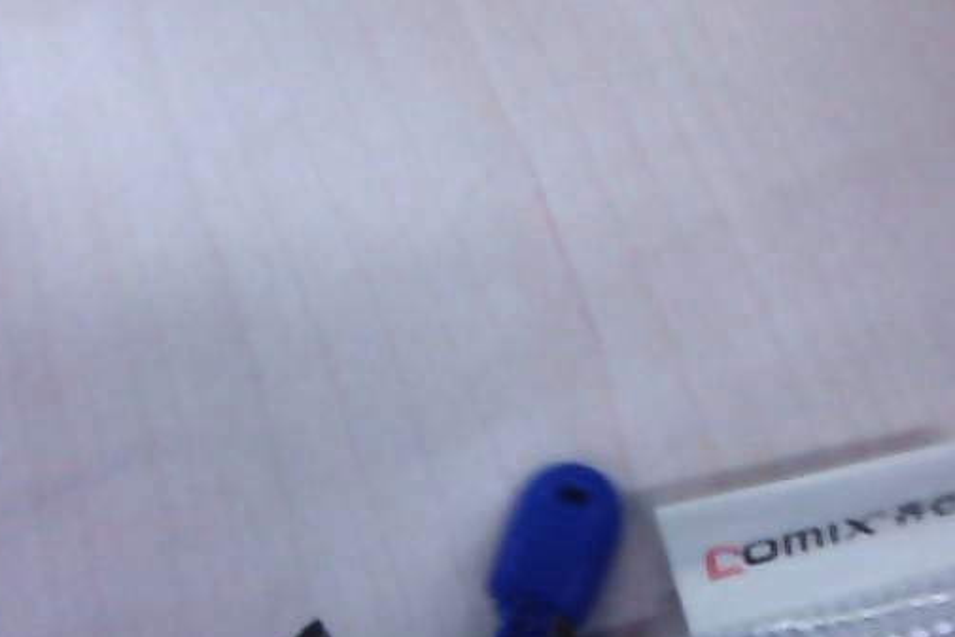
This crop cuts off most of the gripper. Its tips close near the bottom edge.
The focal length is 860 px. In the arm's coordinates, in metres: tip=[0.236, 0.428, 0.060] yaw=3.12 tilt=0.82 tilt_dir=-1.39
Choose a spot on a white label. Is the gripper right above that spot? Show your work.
White label: pixel (838, 535)
Spot straight below the gripper: (500, 609)
Gap right in the image ≈ 0.046 m
Gap up in the image ≈ 0.011 m
Image right, in the arm's axes = (cos(yaw), sin(yaw)) = (cos(3.12), sin(3.12)) = (-1.000, 0.022)
Image up, in the arm's axes = (-sin(yaw), cos(yaw)) = (-0.022, -1.000)
Move = gap right · image right + gap up · image up = 0.046 · (-1.000, 0.022) + 0.011 · (-0.022, -1.000) = (-0.046, -0.010) m
Target = tip + move = (0.236, 0.428) + (-0.046, -0.010) = (0.190, 0.418) m
Length of the move = √((-0.046)² + (-0.010)²) = 0.047 m
Lined up (within 0.02 m)? 0.047 ≥ 0.02, so no
